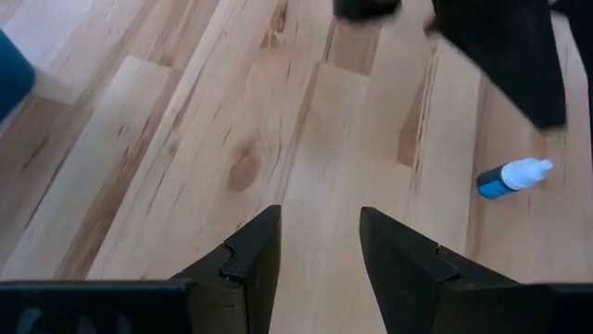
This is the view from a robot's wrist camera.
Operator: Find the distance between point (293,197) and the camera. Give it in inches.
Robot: 7.8 in
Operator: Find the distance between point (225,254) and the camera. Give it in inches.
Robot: 2.7 in
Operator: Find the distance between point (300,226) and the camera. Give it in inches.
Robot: 7.5 in
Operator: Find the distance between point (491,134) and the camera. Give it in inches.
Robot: 9.0 in
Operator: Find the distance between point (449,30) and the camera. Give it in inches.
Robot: 6.2 in
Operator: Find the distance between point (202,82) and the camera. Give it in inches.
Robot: 8.5 in
